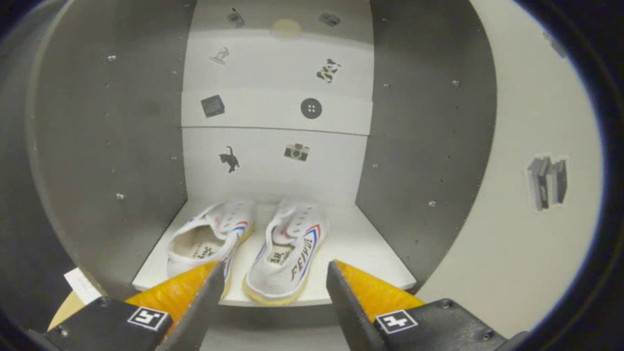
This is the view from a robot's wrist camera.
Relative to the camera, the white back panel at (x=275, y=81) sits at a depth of 14.0 inches.
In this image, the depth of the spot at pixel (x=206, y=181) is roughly 15.2 inches.
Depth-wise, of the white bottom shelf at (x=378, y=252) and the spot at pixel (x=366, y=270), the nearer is the spot at pixel (x=366, y=270).
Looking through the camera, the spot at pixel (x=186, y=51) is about 11.6 inches away.
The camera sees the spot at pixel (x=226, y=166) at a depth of 15.2 inches.
